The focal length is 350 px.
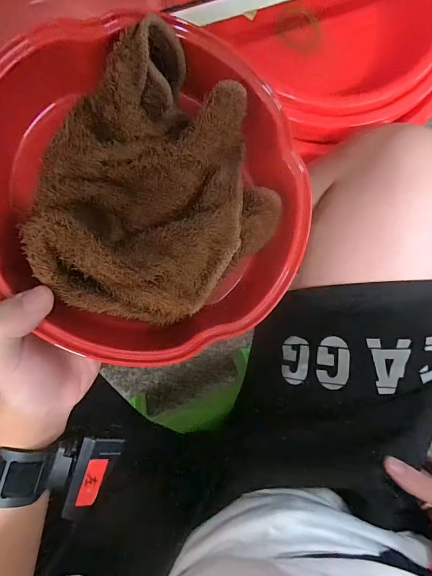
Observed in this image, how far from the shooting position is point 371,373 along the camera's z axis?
319 mm

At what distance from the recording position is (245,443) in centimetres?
37.0

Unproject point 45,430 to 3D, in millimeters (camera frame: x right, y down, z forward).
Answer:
(-115, 96, 233)

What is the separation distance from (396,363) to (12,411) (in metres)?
0.305

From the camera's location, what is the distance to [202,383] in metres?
0.685

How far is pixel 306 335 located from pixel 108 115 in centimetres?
25.5

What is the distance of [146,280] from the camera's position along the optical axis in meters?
0.191

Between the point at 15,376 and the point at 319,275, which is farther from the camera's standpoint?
the point at 319,275

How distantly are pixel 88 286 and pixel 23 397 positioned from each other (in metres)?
0.081

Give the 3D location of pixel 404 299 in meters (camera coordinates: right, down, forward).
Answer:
(0.169, 0.010, 0.310)

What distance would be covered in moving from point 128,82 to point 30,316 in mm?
143

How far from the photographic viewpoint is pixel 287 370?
356mm

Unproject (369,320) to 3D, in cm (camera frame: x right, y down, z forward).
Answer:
(14.0, 3.0, 31.7)

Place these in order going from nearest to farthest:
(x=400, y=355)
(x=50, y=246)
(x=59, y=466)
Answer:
(x=50, y=246) < (x=59, y=466) < (x=400, y=355)

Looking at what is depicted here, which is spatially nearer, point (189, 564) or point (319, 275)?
point (189, 564)

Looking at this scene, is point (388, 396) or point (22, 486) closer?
point (22, 486)

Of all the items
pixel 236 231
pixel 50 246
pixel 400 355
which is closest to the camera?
pixel 50 246

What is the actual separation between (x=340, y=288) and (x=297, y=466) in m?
0.176

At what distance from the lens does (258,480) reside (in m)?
0.348

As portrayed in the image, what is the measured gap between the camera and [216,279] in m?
0.212

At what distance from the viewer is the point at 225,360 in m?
0.683

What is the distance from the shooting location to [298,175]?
233mm

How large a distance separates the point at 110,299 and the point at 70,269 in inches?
1.06
